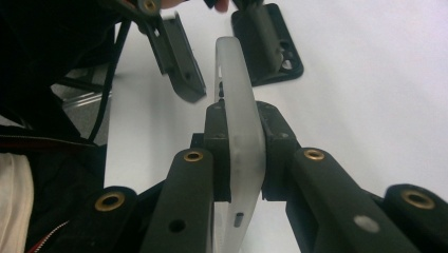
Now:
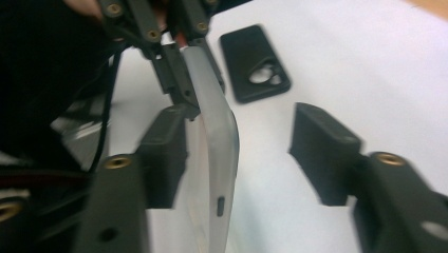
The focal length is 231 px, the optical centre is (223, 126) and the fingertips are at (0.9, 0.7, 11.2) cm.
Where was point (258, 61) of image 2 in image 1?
[271, 43]
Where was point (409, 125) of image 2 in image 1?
[422, 125]
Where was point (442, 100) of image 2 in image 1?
out of view
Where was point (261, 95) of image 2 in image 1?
[270, 79]
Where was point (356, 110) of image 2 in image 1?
[369, 104]
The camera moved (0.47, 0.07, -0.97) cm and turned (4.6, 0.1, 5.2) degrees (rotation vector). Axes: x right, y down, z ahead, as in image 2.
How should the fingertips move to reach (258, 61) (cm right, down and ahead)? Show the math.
Match in image 1: (271, 43)
Lens distortion: small
With the camera's turn undone = (271, 43) rotated by (-4.6, -0.1, -5.2) degrees = (263, 60)
Parallax in x = 263 - 258 = 5 px, too small to triangulate
Estimated depth ≈ 33.4 cm
Right of the camera = (x - centre x) · depth / focal length = (258 - 223) · 33.4 / 231 = 5.1 cm
Down from the camera = (y - centre y) · depth / focal length = (61 - 126) · 33.4 / 231 = -9.4 cm
Offset = (right, down, depth) - fingertips = (5.1, -9.4, 33.4) - (0.9, 0.7, 11.2) = (4.2, -10.1, 22.2) cm
Between the fingers? no
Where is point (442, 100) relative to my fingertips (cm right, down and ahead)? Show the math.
Match in image 1: out of view, so can't triangulate
Estimated depth ≈ 24.6 cm
Right of the camera ≈ 23.5 cm
Down from the camera ≈ -2.8 cm
Offset = (right, down, depth) - fingertips = (23.5, -2.8, 24.6) - (0.9, 0.7, 11.2) = (22.6, -3.5, 13.4) cm
Between the fingers? no
